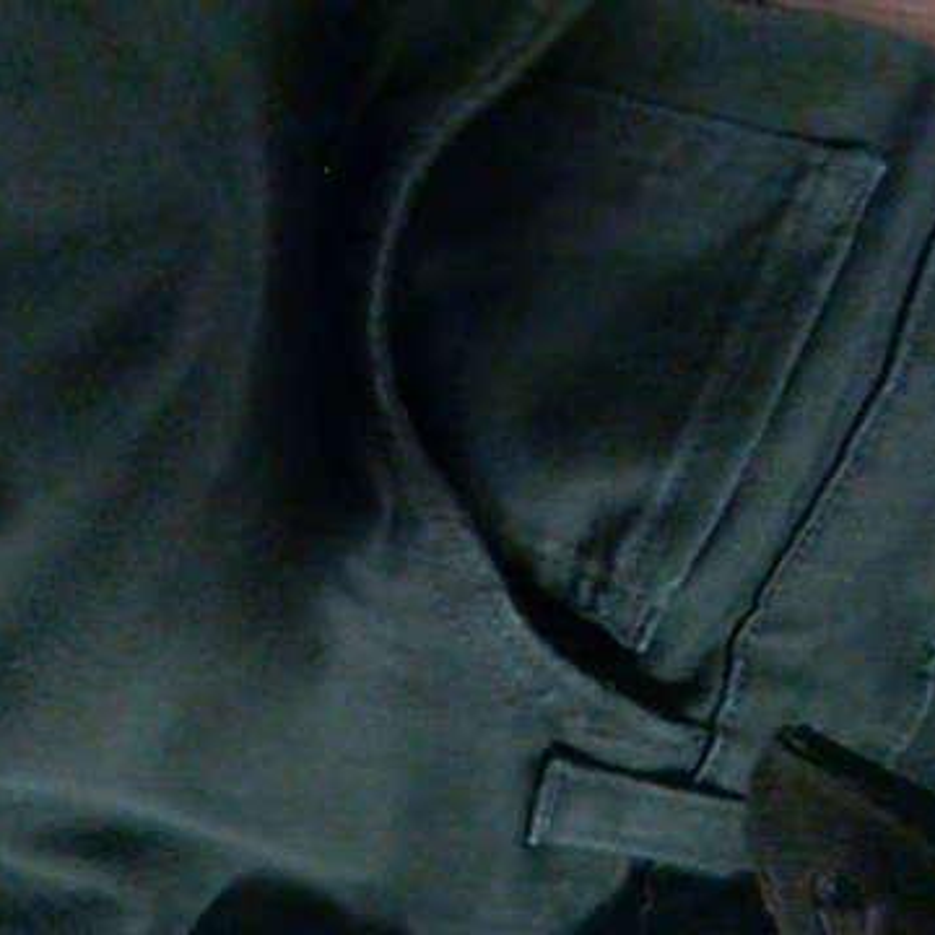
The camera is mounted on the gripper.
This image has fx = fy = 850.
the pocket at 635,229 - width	6.1 centimeters.
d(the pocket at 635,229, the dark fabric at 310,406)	5.9 centimeters.
